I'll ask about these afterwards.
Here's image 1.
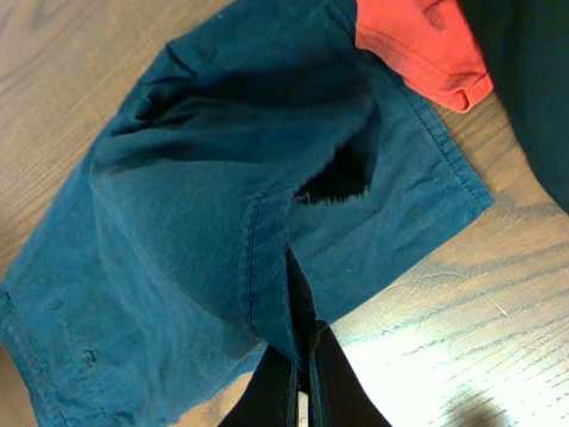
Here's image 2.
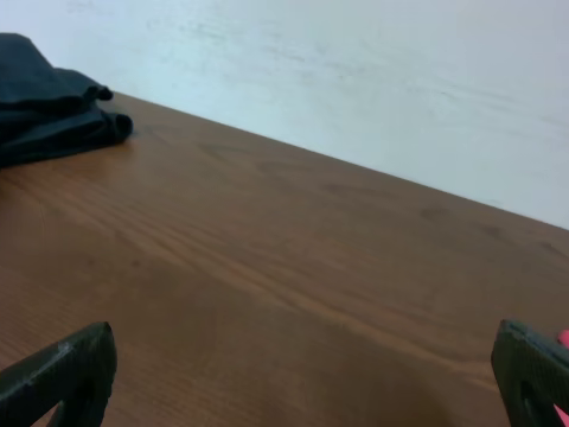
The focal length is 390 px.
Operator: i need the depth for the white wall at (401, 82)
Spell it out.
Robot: Fifty-three centimetres.
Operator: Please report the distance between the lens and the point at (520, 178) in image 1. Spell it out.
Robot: Twenty-seven centimetres.
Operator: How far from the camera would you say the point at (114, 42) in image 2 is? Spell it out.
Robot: Sixty-nine centimetres.
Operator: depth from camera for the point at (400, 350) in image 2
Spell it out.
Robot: Thirty-two centimetres.
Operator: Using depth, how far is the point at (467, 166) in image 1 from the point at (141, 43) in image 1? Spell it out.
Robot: Thirty-three centimetres.
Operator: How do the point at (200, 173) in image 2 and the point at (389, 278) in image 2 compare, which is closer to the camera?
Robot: The point at (389, 278) in image 2.
